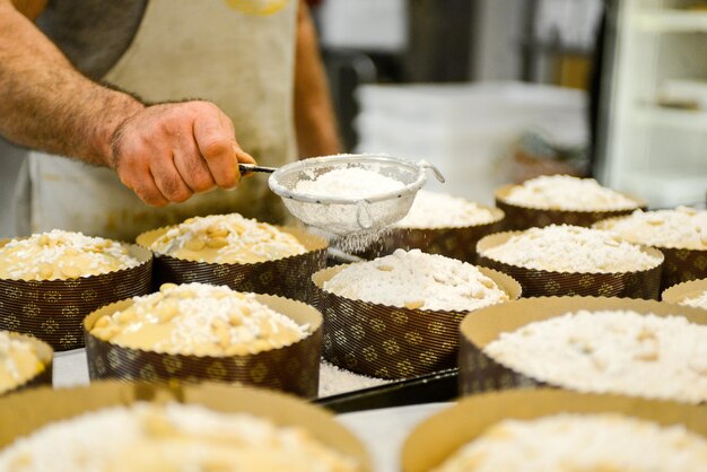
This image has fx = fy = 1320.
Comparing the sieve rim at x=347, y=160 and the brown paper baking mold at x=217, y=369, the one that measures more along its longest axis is the brown paper baking mold.
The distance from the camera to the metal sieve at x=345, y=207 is 1.242m.
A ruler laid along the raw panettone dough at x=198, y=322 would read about 0.176m.
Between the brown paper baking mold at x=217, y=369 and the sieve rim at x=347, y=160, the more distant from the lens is the sieve rim.
